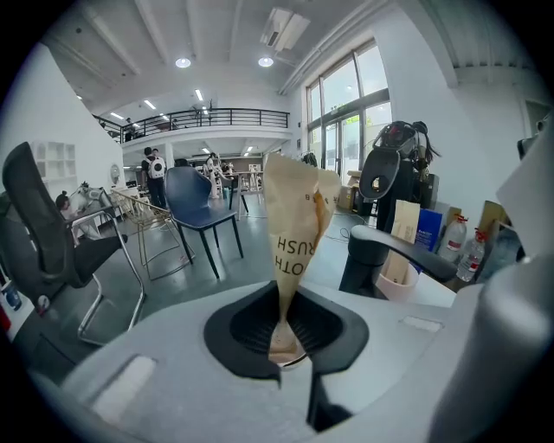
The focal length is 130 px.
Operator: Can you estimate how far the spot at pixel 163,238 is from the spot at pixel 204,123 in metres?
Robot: 5.36 m
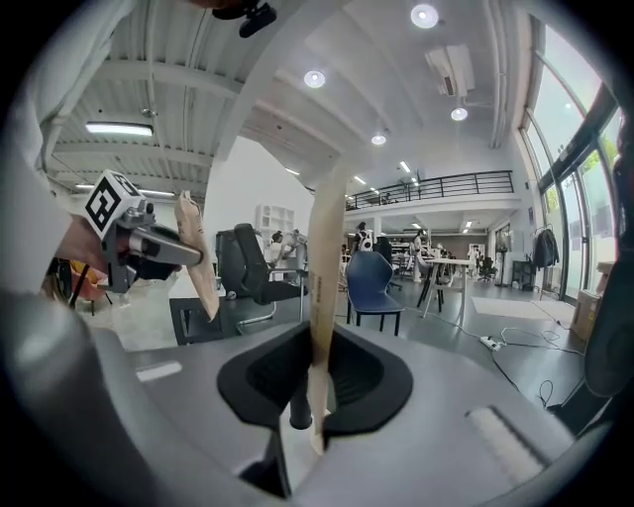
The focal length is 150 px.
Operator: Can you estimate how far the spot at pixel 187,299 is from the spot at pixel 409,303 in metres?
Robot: 2.79 m
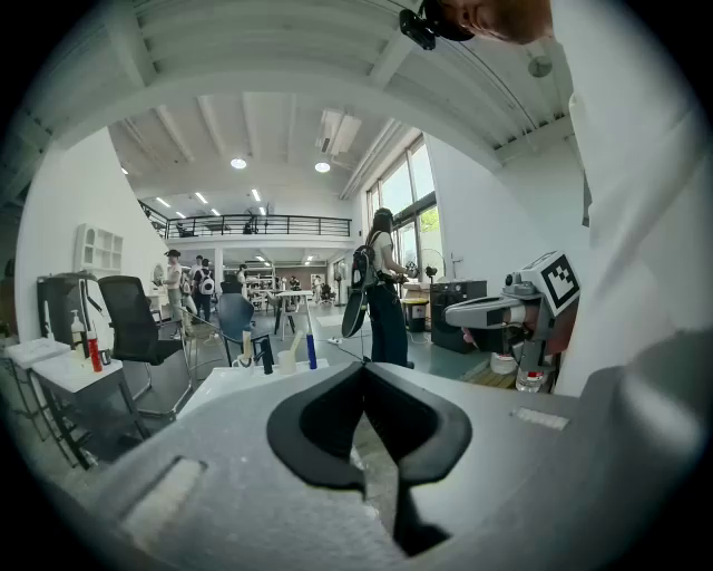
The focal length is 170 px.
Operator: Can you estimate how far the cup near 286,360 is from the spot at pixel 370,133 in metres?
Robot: 5.93 m
